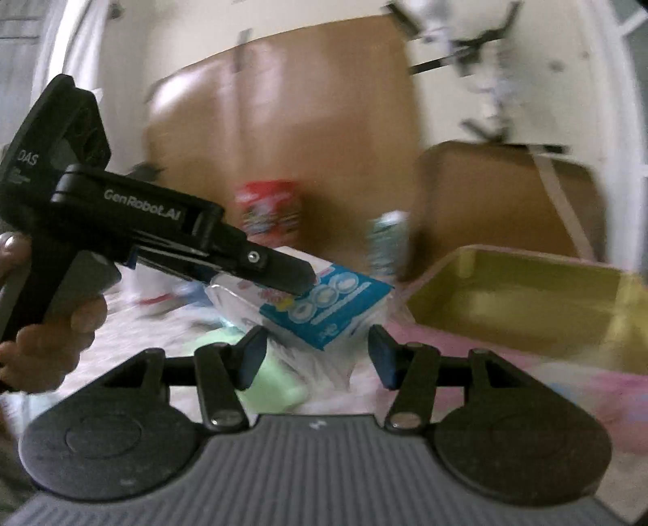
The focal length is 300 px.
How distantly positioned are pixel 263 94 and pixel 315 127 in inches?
6.33

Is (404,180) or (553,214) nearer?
(553,214)

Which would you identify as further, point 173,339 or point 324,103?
point 324,103

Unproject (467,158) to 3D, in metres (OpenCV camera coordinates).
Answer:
(0.268, -0.186, 0.469)

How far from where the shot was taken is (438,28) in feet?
1.193

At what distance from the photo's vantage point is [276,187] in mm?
539

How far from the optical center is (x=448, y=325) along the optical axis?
353mm

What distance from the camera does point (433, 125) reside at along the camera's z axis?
19.58 inches

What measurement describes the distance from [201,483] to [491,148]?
0.586 metres

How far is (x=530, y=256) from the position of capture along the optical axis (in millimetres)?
384

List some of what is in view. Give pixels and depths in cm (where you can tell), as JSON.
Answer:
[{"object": "packet", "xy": [319, 304]}, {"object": "cloth", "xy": [275, 380], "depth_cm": 27.2}, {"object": "box", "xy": [522, 304], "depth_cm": 39.2}]

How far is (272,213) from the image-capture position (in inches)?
21.59

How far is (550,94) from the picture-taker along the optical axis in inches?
14.96

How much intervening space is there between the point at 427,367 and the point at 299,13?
0.762 meters

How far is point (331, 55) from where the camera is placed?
52.4 centimetres

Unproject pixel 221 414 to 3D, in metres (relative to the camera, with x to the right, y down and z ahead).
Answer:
(-0.022, 0.035, 0.060)

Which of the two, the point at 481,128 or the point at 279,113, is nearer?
the point at 481,128

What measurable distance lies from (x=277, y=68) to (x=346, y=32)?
0.582 feet
